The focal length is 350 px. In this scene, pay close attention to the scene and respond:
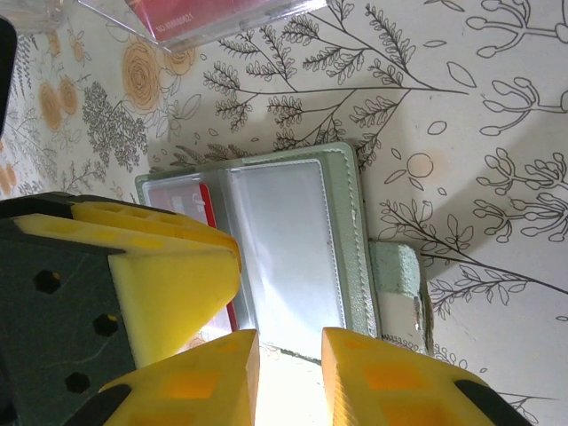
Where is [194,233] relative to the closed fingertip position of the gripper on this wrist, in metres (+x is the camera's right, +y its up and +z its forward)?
(-0.035, 0.028, 0.035)

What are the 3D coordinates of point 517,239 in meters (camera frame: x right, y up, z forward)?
(0.074, -0.008, 0.109)

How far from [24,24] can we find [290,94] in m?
0.232

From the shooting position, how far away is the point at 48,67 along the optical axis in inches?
11.06

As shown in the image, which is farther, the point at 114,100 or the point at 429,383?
the point at 114,100

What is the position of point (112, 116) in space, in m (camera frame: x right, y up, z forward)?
(-0.121, 0.067, 0.239)

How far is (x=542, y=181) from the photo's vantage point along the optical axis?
0.101m

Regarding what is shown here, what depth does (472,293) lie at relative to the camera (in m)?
0.122

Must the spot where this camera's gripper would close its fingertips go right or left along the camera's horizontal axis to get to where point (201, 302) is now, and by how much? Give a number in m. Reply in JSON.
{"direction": "left", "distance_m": 0.026}

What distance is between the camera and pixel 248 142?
168mm

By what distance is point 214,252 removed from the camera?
0.107 meters

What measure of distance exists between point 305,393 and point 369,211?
0.114m

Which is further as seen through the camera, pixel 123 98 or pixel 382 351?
pixel 123 98

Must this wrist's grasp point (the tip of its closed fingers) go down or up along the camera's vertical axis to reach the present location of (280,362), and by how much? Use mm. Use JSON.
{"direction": "down", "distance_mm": 49}

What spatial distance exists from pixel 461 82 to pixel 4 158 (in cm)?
49.8

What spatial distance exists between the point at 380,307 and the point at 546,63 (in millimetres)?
101

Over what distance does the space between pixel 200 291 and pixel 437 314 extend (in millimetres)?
90

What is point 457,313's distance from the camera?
127mm

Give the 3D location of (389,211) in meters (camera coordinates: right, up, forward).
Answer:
(0.039, 0.000, 0.133)

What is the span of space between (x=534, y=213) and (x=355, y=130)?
0.065 meters

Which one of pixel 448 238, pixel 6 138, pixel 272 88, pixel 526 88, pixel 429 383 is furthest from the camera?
pixel 6 138

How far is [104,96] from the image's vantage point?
0.783 ft

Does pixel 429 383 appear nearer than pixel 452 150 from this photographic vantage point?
Yes

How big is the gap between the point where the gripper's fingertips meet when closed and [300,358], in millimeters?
100

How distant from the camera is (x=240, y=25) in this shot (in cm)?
15.4

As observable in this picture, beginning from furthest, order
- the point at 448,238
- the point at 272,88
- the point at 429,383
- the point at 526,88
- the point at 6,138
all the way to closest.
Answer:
the point at 6,138 > the point at 272,88 > the point at 448,238 > the point at 526,88 > the point at 429,383

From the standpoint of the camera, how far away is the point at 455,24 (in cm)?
10.5
